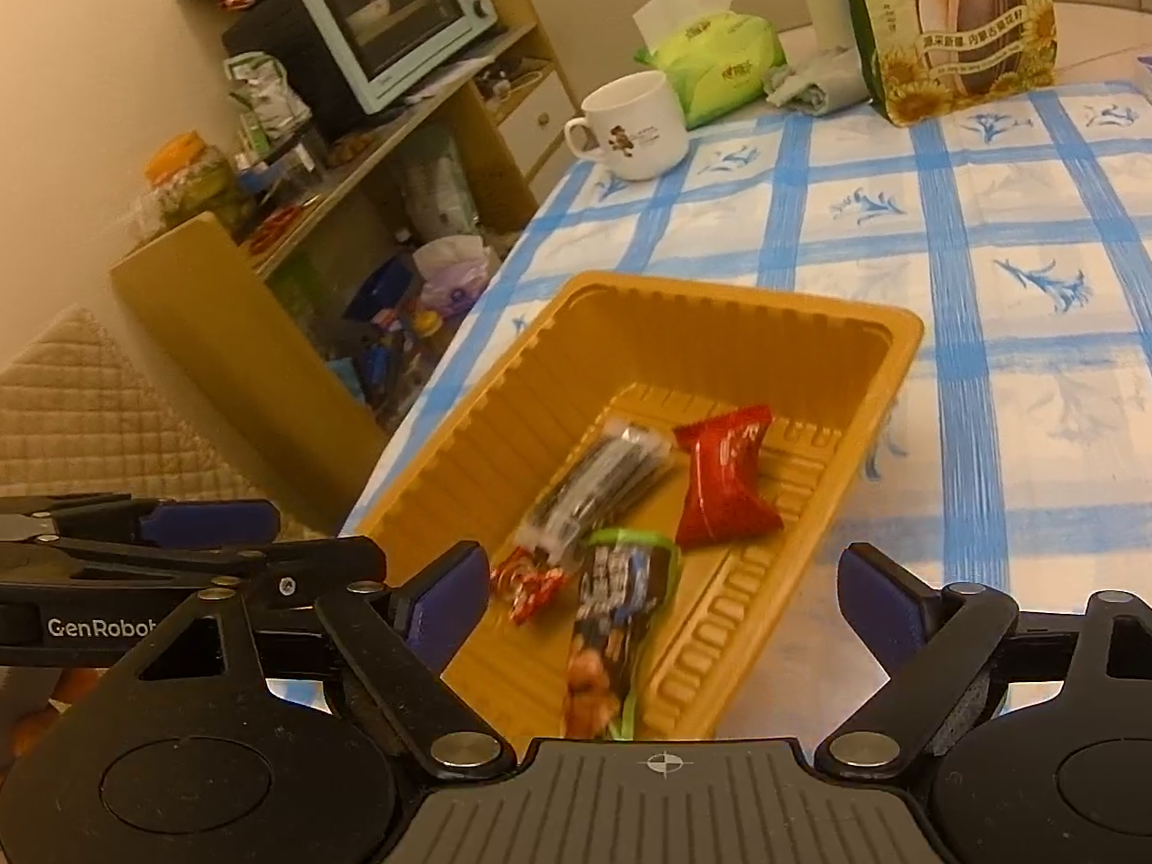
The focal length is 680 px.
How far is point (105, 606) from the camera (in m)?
0.11
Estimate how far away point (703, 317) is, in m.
0.35
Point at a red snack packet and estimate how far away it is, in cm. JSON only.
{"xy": [723, 506], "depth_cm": 30.5}
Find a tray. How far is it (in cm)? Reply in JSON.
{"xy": [663, 354], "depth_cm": 38.8}
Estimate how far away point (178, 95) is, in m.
0.90
